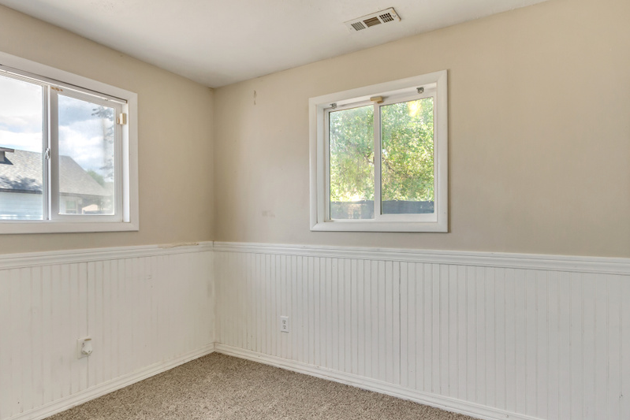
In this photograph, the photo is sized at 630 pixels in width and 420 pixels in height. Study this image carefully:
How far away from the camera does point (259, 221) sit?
10.5ft

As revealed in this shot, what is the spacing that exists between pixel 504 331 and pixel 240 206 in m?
2.24

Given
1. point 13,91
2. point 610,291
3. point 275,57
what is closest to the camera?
point 610,291

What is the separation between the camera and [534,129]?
2103 mm

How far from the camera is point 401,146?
2641mm

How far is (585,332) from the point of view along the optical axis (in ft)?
6.34

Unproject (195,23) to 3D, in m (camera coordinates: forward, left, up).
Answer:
(2.33, 0.73, 1.14)

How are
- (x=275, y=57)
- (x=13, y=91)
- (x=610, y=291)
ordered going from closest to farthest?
(x=610, y=291) → (x=13, y=91) → (x=275, y=57)

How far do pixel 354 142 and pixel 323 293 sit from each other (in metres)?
1.17

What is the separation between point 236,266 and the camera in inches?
130

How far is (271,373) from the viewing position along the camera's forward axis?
9.30ft

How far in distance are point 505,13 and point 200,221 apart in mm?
2718

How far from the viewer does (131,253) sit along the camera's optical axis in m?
2.74

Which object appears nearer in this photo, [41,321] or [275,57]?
[41,321]

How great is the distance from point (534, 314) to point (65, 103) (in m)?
3.15

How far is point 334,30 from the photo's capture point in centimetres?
243

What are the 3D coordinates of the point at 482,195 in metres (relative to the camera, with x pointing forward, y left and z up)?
(2.24, -1.00, 0.09)

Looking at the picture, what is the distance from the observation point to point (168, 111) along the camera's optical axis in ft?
10.1

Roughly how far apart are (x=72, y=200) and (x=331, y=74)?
2020 mm

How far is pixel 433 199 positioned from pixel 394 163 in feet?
1.27

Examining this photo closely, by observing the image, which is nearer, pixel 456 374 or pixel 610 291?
pixel 610 291

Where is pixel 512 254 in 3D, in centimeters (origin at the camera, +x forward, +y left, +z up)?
(213, -113, -26)

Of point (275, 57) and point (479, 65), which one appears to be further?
point (275, 57)
